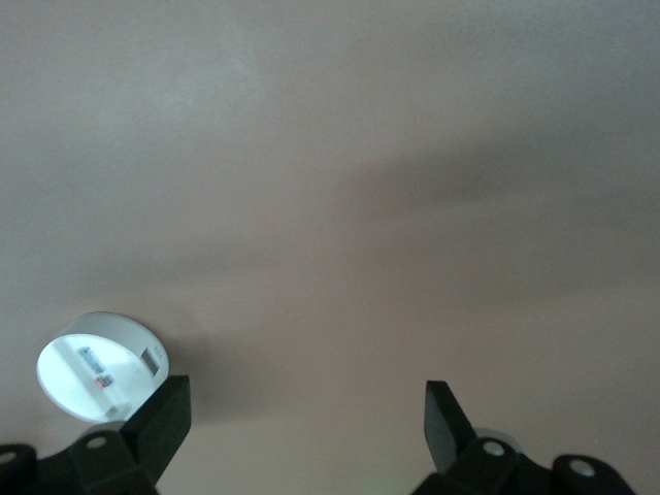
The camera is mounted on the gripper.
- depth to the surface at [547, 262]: 14.3 inches
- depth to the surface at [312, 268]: 14.8 inches
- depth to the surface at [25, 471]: 3.8 inches
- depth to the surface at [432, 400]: 5.4 inches
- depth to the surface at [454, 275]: 14.7 inches
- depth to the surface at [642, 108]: 12.0 inches
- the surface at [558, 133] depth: 12.4 inches
